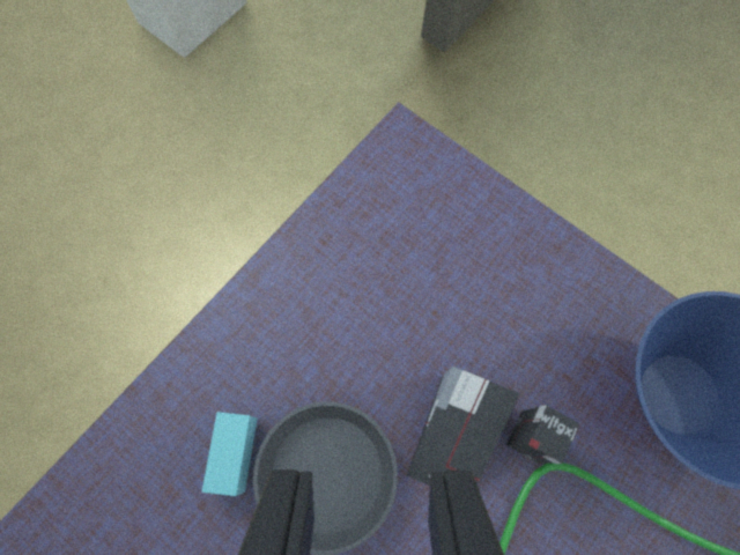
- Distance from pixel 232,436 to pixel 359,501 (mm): 115
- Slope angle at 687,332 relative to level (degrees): 62
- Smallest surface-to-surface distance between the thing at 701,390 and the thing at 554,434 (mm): 46
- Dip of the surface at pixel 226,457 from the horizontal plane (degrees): 0
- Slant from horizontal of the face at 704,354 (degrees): 62
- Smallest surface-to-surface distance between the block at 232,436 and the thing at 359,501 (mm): 9
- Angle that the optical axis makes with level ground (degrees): 72
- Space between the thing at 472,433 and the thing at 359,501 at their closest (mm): 17
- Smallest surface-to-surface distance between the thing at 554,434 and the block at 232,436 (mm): 213
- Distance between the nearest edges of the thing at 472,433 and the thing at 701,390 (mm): 84
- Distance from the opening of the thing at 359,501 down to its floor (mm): 21
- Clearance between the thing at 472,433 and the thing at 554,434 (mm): 15
